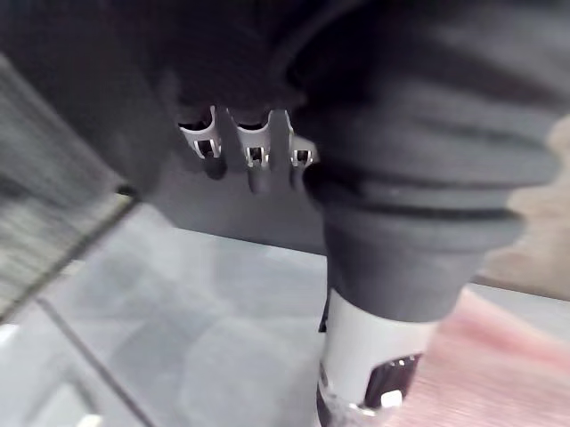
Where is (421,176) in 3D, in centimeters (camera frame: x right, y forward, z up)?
(2.6, 5.3, 0.9)

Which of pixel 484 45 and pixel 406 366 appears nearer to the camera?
pixel 484 45

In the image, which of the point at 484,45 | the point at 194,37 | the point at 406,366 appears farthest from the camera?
the point at 406,366

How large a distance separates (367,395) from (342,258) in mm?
54

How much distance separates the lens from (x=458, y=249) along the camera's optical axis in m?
0.06

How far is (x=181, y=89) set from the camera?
7.7cm

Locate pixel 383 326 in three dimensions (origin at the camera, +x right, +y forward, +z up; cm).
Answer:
(2.5, 7.3, -2.9)

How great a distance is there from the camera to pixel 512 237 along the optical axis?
59mm

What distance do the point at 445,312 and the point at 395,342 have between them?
0.054 feet

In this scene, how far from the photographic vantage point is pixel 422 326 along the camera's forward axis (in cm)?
7.3

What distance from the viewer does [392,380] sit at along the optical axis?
8.5 cm

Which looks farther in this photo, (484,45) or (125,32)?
(125,32)

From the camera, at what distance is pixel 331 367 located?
0.09 metres

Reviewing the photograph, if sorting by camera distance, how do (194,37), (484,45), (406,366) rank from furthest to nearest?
(406,366) → (194,37) → (484,45)

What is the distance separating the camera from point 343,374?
91 millimetres

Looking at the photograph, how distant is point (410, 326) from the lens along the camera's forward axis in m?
0.07

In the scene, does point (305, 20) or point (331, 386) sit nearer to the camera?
point (305, 20)

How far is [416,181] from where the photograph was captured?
0.05 meters

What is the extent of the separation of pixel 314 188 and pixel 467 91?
0.04 m

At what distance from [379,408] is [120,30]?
13.8 centimetres

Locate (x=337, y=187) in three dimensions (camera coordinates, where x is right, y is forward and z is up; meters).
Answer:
(0.011, 0.061, 0.008)

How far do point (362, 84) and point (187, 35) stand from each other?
4.2cm

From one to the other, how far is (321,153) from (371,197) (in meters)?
0.02
